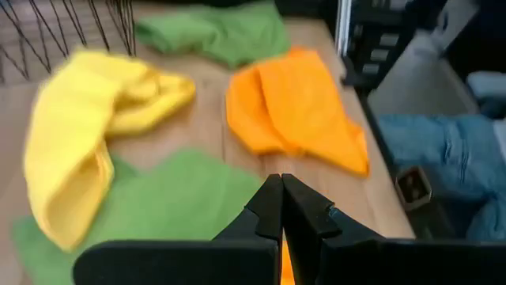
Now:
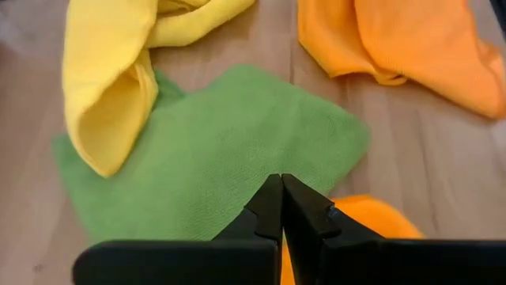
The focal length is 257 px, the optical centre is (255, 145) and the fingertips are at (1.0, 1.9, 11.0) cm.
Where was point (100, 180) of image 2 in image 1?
[62, 254]
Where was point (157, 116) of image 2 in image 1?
[114, 194]
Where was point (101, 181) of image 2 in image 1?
[62, 256]
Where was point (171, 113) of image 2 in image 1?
[126, 190]
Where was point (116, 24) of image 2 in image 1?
[79, 118]
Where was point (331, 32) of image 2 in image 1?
[251, 118]
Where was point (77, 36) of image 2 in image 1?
[42, 129]
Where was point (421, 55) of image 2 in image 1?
[312, 134]
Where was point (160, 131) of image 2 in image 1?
[117, 206]
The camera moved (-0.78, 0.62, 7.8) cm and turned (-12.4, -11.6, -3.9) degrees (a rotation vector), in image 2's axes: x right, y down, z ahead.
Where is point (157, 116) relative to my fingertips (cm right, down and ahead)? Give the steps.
Same point in image 1: (114, 194)
Lens distortion: small
With the camera's turn undone = (114, 194) rotated by (12.4, 11.6, 3.9) degrees = (176, 129)
Shift in x = 176 - 157 = 19 px
Pixels from centre = 176 - 255 = -79 px
Depth = (focal length * move right - pixels from centre * move ahead) / shift = (257 * (-0.78) - (-79) * 7.8) / 19 = (-200.46 - (-616.2)) / 19 = 415.74 / 19 = 21.9 cm
Right of the camera = (x - centre x) * depth / focal length = (157 - 255) * 21.9 / 257 = -8.4 cm
Down from the camera = (y - centre y) * depth / focal length = (116 - 145) * 21.9 / 257 = -2.5 cm
Offset = (right, down, depth) - fingertips = (-8.4, -2.5, 21.9) - (1.0, 1.9, 11.0) = (-9.4, -4.4, 10.9) cm
Between the fingers? no
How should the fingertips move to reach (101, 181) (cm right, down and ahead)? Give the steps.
Same point in image 1: (62, 256)
Lens distortion: small
With the camera's turn undone = (62, 256) rotated by (12.4, 11.6, 3.9) degrees = (137, 177)
Shift in x = 137 - 101 = 36 px
Pixels from centre = 137 - 255 = -118 px
Depth = (focal length * move right - pixels from centre * move ahead) / shift = (257 * (-0.78) - (-118) * 7.8) / 36 = (-200.46 - (-920.4)) / 36 = 719.94 / 36 = 20.0 cm
Right of the camera = (x - centre x) * depth / focal length = (101 - 255) * 20.0 / 257 = -12.0 cm
Down from the camera = (y - centre y) * depth / focal length = (181 - 145) * 20.0 / 257 = 2.8 cm
Offset = (right, down, depth) - fingertips = (-12.0, 2.8, 20.0) - (1.0, 1.9, 11.0) = (-13.0, 0.9, 9.0) cm
Between the fingers? no
